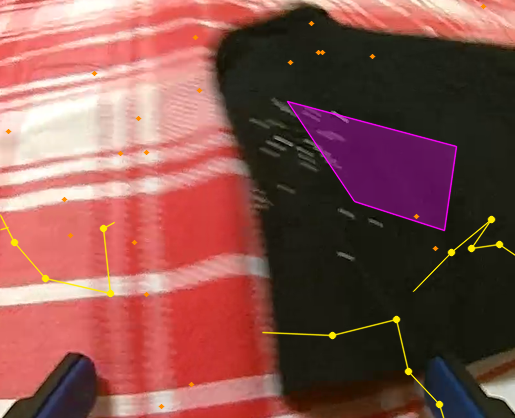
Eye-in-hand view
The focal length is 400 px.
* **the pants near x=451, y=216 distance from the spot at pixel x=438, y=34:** 20.3 cm
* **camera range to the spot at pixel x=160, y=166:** 15.8 cm
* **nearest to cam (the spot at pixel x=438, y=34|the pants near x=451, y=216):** the pants near x=451, y=216
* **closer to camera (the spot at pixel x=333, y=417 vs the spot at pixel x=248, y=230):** the spot at pixel x=333, y=417
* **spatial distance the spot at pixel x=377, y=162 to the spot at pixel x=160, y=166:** 8.6 cm
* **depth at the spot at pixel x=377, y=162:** 14.4 cm
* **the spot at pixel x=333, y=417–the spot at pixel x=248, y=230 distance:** 7.1 cm
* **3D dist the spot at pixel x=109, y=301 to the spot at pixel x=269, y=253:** 5.7 cm
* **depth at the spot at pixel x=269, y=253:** 12.8 cm
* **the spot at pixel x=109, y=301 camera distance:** 12.4 cm
